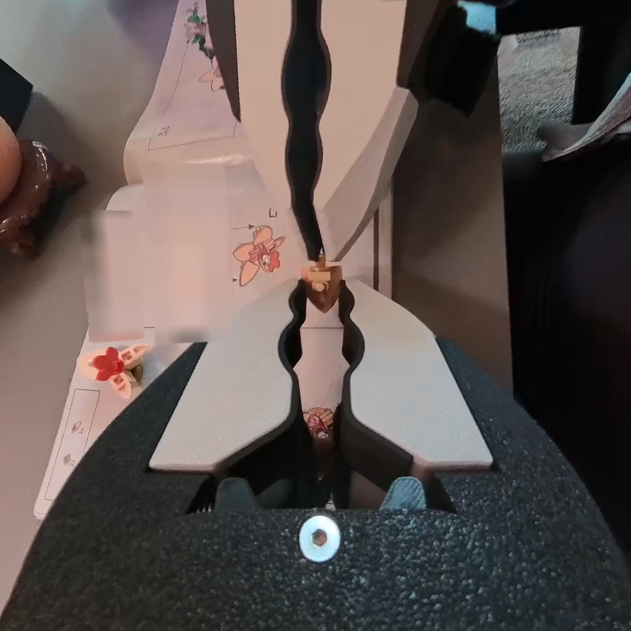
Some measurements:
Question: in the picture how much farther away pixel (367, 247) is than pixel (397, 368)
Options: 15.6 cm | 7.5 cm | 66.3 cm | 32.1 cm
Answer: 7.5 cm

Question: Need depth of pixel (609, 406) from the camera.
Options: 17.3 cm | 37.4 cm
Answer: 17.3 cm

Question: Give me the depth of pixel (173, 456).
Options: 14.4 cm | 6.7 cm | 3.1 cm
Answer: 6.7 cm

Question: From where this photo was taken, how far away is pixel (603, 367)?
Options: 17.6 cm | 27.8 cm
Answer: 17.6 cm

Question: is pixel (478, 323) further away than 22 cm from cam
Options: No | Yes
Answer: No

